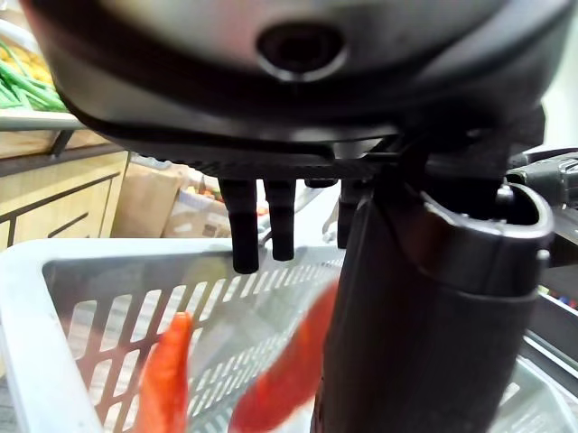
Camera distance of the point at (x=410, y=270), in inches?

approx. 2.1 in

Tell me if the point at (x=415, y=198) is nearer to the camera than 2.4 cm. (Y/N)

N

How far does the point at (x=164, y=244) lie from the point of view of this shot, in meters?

approx. 0.133 m

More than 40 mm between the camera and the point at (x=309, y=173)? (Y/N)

Y

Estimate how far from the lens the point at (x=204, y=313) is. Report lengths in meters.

approx. 0.173 m

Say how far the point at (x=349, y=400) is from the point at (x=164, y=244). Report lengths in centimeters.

approx. 10.8 cm

